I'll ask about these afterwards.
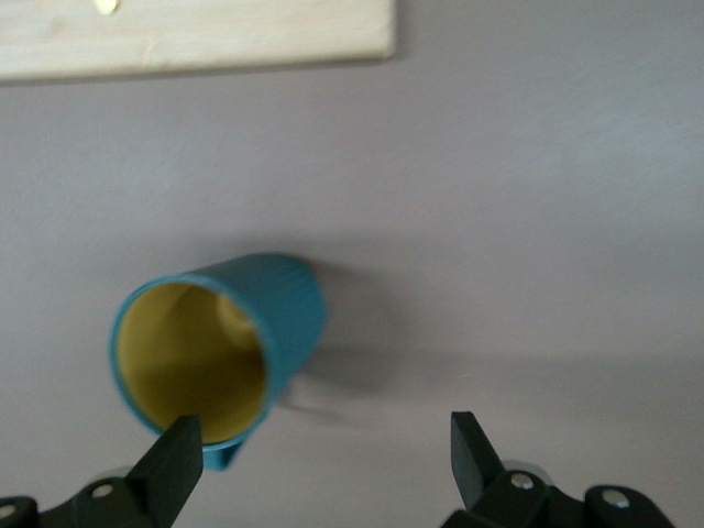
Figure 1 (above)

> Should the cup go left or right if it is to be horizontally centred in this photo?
right
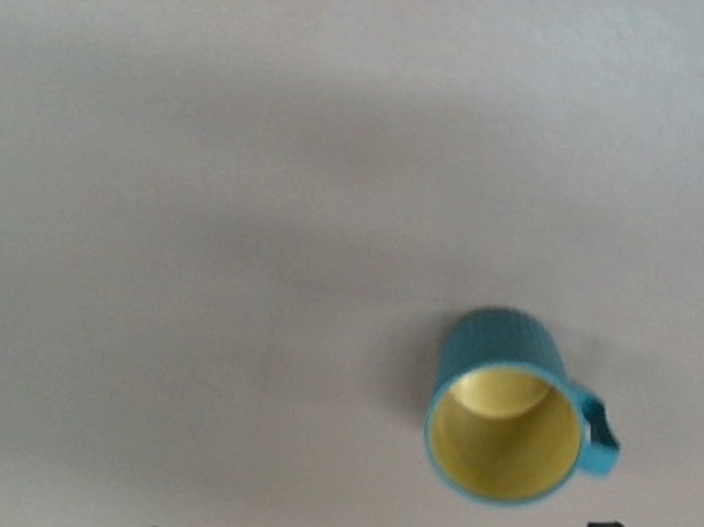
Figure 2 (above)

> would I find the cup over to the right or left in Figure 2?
right
